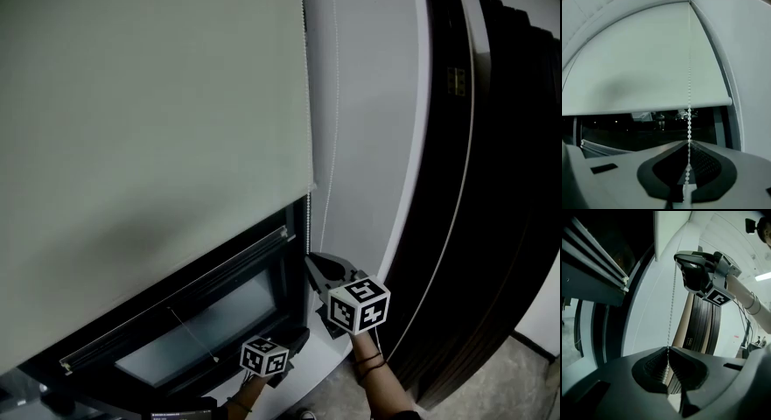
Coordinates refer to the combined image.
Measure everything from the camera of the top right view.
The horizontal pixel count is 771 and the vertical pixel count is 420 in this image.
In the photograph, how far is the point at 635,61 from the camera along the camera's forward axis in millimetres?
309

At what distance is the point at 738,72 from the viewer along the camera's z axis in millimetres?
155

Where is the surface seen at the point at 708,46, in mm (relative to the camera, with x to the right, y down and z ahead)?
(151, -233, 244)

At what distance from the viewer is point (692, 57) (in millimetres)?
247

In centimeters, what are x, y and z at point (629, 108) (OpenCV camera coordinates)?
(-11.8, 1.4, 25.5)

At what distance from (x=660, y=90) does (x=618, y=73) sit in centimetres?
21.7

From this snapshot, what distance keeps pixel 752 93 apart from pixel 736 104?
0.079 m

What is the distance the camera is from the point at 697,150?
0.261ft

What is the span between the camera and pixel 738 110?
0.587 feet

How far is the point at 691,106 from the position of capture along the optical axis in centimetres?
20.6

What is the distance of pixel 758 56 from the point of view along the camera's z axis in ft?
0.255

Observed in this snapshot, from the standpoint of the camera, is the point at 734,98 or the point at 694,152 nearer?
the point at 694,152

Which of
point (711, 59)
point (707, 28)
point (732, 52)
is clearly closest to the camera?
point (732, 52)

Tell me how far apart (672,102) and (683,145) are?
14.1cm

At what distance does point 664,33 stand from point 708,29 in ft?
0.859

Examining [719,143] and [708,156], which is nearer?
[708,156]

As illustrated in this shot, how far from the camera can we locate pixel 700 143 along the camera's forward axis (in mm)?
88
